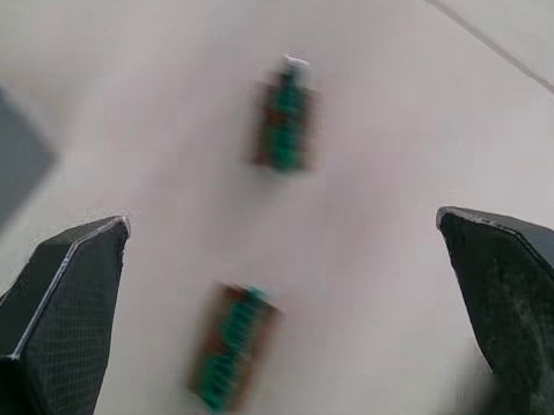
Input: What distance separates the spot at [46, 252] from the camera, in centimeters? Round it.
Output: Somewhere near 7 cm.
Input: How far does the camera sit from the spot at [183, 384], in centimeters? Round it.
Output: 17 cm or so.
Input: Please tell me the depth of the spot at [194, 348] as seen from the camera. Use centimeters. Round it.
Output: 18 cm.
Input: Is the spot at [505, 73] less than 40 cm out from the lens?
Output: Yep
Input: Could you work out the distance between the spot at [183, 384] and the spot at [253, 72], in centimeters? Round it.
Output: Around 14 cm, point to point.
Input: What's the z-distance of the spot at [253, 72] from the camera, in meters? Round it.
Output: I'd estimate 0.21 m.
